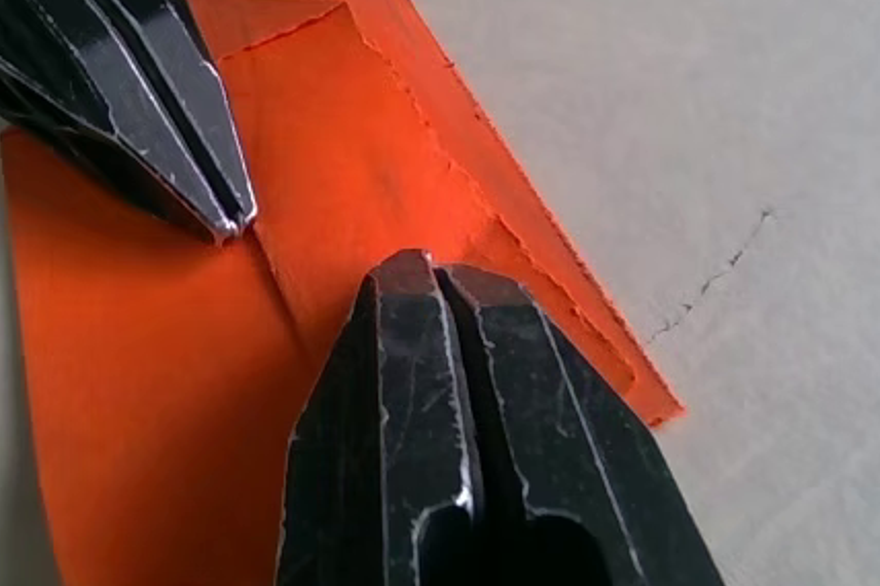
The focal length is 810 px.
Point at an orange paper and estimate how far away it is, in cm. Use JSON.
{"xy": [173, 346], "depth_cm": 10.1}
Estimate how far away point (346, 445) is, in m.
0.064
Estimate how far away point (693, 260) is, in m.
0.112
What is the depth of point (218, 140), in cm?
10.7
